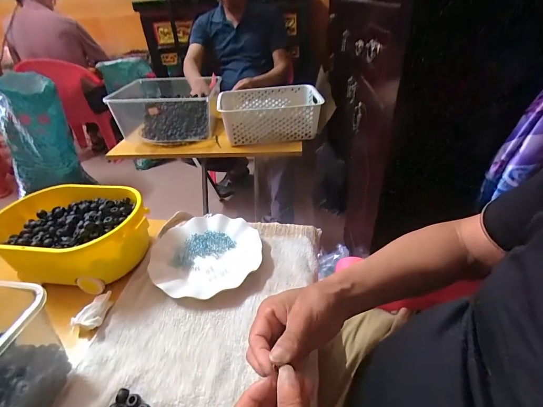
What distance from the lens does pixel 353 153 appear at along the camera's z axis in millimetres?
1098

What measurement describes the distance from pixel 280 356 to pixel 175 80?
1.007 metres

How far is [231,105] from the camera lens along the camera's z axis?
38.64 inches

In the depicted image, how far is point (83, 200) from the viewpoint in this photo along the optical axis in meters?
0.538

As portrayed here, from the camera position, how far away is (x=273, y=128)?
874 mm

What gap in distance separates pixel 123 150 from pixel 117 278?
0.544 m

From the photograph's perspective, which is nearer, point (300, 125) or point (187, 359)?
point (187, 359)

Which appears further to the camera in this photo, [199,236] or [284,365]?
[199,236]

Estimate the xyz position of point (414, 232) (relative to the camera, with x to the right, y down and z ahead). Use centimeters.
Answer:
(21.3, 4.4, 43.8)

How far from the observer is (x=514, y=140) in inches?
19.86

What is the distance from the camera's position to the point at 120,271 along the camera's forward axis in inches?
18.21

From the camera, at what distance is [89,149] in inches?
88.43

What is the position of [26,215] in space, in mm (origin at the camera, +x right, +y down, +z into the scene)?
(-423, 20, 505)

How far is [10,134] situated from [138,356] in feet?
4.722

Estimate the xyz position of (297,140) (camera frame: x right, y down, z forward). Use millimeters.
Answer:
(81, -196, 909)

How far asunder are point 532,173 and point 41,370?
75.7cm

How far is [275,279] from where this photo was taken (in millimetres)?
448

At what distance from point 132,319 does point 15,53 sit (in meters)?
1.974

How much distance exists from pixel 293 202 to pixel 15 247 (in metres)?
0.900

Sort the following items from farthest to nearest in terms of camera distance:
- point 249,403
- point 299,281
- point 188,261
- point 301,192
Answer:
point 301,192 > point 188,261 > point 299,281 > point 249,403

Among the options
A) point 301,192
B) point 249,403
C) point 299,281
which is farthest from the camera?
point 301,192

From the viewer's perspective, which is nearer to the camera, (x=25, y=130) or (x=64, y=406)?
(x=64, y=406)

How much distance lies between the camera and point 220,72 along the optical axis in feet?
4.702
